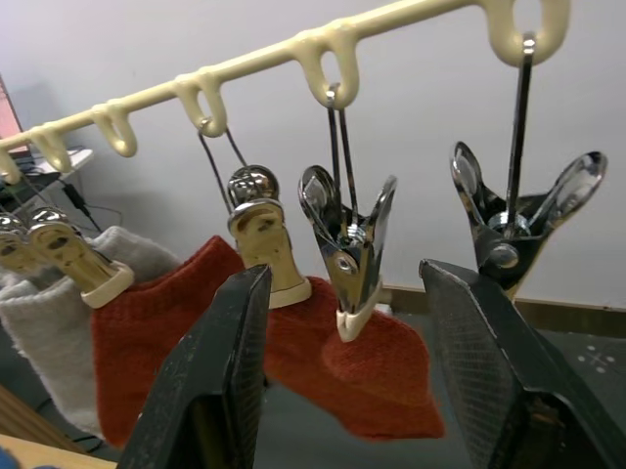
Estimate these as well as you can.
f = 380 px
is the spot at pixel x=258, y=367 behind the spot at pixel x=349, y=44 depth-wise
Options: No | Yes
No
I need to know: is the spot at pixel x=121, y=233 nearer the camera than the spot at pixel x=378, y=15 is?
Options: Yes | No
No
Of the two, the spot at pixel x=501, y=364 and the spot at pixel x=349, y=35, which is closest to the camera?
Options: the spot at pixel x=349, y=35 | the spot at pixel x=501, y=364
the spot at pixel x=501, y=364
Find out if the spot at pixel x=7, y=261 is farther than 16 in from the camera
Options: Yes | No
No
